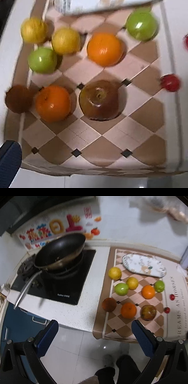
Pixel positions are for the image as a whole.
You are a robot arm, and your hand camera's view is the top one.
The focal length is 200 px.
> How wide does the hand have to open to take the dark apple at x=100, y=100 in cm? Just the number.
6.1
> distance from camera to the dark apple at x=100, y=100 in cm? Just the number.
28.6
